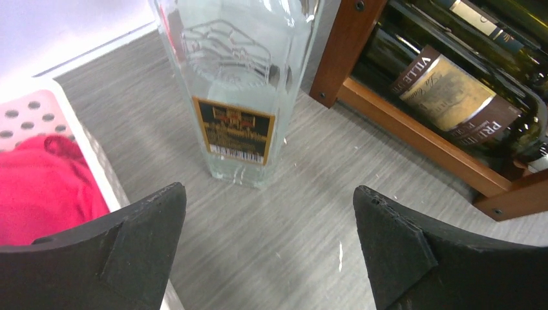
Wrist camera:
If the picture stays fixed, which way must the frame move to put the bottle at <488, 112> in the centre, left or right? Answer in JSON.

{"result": "right"}

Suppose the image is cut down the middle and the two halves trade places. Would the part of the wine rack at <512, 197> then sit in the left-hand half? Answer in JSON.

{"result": "yes"}

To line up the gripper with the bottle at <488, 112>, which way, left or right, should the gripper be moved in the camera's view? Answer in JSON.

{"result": "right"}

